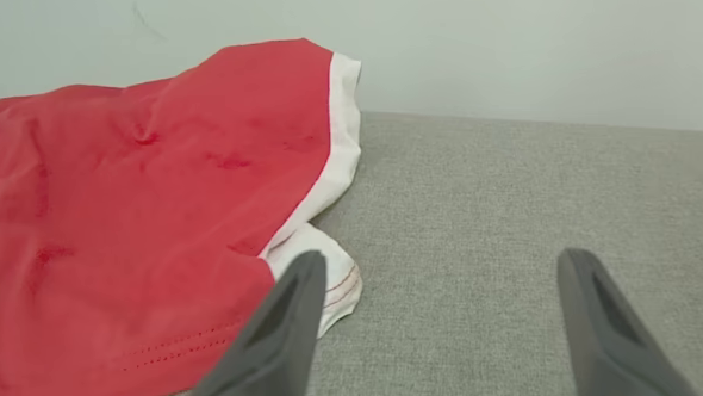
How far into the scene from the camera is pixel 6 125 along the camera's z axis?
33.1 centimetres

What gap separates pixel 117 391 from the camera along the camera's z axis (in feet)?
0.674

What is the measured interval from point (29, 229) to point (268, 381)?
226 millimetres

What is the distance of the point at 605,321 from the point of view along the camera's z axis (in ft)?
0.268

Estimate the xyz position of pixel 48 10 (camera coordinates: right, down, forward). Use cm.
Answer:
(-28.3, -17.6, 60.1)

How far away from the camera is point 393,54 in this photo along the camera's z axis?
1.838 feet

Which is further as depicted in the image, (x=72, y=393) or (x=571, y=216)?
(x=571, y=216)

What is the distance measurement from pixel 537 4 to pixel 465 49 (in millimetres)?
76

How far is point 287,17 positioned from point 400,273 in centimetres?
38.1

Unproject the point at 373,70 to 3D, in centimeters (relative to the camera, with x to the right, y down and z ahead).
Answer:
(2.4, -12.2, 57.1)

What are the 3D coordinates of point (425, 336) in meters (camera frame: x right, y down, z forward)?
(0.029, 0.053, 0.217)

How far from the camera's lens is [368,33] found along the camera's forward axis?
557 millimetres

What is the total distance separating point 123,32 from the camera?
59.8 centimetres

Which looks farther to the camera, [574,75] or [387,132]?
[574,75]

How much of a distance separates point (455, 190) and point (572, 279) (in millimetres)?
216

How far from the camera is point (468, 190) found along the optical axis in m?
0.307

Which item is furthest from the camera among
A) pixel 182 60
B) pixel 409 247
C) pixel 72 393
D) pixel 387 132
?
pixel 182 60

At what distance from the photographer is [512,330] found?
0.214 meters

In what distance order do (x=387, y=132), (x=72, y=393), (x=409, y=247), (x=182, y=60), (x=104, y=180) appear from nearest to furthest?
(x=72, y=393), (x=409, y=247), (x=104, y=180), (x=387, y=132), (x=182, y=60)

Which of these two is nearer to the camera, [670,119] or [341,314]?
[341,314]

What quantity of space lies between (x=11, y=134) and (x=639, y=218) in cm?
32.5

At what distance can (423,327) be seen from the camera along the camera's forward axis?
8.70 inches

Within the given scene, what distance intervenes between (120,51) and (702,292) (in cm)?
56.2
